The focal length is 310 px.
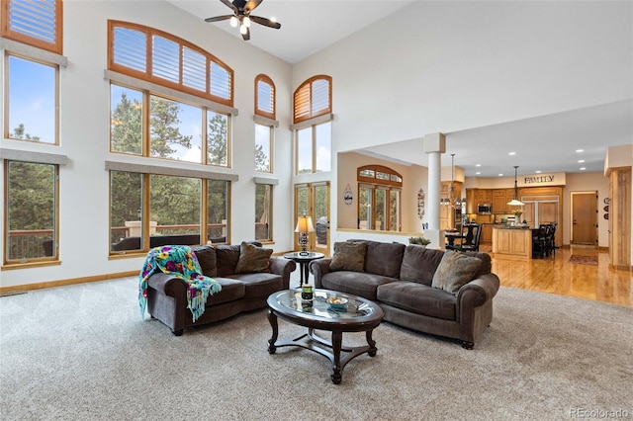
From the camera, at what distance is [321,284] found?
4.39 meters

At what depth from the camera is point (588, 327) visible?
3.65m

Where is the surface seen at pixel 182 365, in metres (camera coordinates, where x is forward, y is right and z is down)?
(2.69, -1.15, 1.33)

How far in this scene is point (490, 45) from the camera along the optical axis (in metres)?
5.80

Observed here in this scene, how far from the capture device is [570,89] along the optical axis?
16.4ft

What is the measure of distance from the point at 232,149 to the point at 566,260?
949 cm

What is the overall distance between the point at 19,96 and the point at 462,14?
26.5ft

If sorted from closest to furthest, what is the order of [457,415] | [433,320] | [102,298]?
[457,415], [433,320], [102,298]

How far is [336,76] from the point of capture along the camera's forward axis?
8.49 m

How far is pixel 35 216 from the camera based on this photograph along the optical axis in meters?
5.34

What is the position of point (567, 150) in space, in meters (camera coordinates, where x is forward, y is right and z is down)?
(7.82, 6.25, -1.49)

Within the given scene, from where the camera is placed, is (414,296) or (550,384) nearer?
(550,384)

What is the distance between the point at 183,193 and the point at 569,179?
522 inches

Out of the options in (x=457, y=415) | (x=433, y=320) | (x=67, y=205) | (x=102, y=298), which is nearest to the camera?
(x=457, y=415)

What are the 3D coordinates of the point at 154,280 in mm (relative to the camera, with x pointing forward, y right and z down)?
(3510, -1808, 780)

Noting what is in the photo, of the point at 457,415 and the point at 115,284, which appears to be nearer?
the point at 457,415

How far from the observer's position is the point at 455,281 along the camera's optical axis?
3365 mm

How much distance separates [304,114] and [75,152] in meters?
5.71

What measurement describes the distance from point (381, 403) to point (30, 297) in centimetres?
540

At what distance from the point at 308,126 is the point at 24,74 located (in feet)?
20.0

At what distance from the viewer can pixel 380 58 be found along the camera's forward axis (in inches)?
297

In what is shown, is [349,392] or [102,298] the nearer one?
[349,392]

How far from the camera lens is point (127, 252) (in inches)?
251
